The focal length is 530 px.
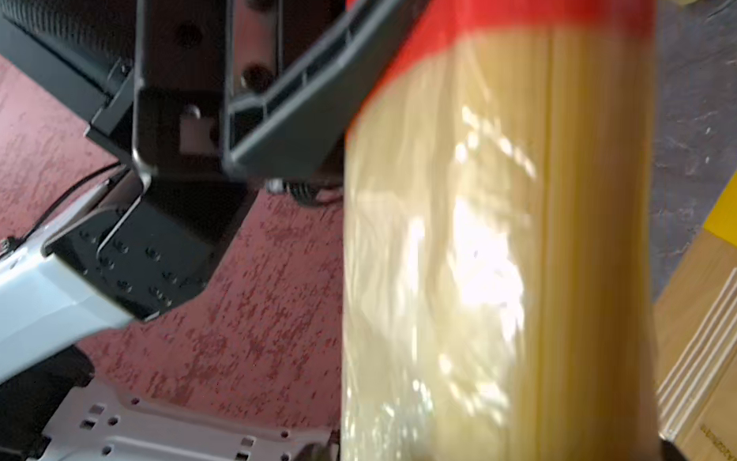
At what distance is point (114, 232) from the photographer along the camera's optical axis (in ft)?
0.829

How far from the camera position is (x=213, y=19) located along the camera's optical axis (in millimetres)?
151

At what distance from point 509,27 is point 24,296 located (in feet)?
1.013

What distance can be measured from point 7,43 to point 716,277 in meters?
0.376

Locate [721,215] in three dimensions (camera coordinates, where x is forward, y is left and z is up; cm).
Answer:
(31.9, -23.7, 0.8)

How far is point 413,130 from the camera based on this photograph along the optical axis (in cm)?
8.9

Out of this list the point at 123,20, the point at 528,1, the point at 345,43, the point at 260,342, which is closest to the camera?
the point at 528,1

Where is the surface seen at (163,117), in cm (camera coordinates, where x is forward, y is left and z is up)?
(15.3, 5.2, 2.9)

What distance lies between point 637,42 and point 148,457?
0.427 m

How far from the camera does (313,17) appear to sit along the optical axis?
132mm

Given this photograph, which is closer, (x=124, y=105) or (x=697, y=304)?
(x=124, y=105)

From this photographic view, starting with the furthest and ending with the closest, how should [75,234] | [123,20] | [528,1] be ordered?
[75,234]
[123,20]
[528,1]

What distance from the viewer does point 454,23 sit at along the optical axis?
0.078 m

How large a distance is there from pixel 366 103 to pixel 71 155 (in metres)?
0.674

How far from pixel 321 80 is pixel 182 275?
0.564 feet

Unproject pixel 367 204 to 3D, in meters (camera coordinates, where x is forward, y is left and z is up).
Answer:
(0.103, -0.001, 0.005)

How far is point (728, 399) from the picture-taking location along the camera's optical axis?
263mm

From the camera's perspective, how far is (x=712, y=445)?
0.861 ft

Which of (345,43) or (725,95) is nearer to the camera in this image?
(345,43)

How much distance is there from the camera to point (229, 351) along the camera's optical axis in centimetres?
76.5

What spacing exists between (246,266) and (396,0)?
66.7 cm

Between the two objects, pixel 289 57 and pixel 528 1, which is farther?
pixel 289 57

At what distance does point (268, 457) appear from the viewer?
16.99 inches
